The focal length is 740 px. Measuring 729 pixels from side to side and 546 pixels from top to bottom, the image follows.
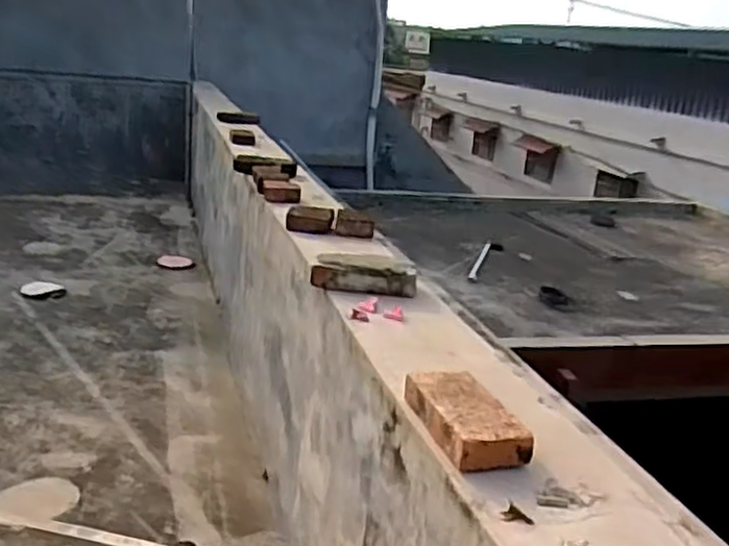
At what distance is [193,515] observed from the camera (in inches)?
94.19

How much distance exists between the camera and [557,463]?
1.05m

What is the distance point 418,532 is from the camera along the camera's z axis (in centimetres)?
113.0

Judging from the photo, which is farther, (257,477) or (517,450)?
(257,477)

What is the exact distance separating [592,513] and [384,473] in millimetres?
430

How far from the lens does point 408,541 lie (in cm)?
116.2

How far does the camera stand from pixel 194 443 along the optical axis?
9.218 feet

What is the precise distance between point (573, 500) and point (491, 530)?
0.14 metres

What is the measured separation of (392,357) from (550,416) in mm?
339

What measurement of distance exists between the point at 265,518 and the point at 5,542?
76.9 cm

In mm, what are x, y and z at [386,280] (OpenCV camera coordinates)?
(49, 18, 1672)

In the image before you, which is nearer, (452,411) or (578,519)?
(578,519)

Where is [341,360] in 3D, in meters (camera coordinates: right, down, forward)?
(-0.049, 0.184, 1.576)

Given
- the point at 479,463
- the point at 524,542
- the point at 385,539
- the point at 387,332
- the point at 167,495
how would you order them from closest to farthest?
the point at 524,542, the point at 479,463, the point at 385,539, the point at 387,332, the point at 167,495

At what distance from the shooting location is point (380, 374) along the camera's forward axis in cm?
132.3

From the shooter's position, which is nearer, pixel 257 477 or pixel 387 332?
pixel 387 332

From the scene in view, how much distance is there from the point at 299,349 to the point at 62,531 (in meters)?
0.98

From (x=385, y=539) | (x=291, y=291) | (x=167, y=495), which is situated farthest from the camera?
(x=167, y=495)

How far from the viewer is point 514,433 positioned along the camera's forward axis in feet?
3.39

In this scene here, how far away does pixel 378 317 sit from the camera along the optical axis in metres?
1.56

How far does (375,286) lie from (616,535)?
2.877 feet

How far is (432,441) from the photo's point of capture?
108.9cm

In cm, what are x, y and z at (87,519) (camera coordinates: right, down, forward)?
(-87.2, 77.6, 234.1)
